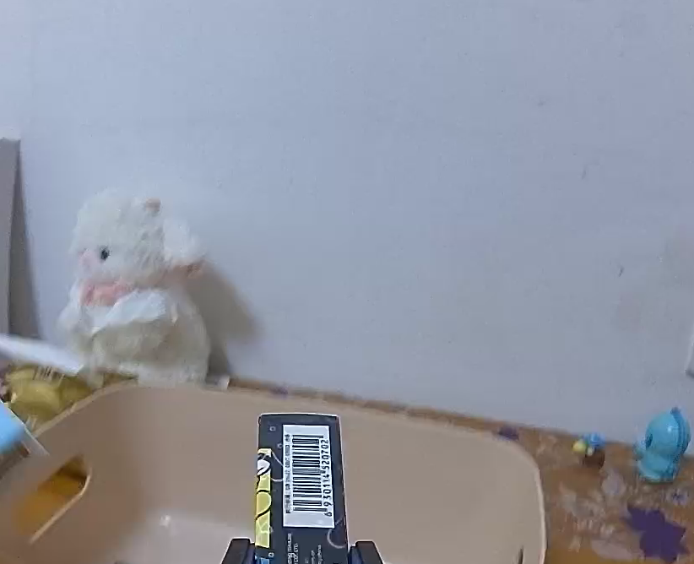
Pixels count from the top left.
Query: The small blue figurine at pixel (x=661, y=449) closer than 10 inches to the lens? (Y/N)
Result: N
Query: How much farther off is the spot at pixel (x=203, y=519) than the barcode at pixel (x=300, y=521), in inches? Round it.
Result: 12
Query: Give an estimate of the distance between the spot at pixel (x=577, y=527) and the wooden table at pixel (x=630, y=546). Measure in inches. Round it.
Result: 2
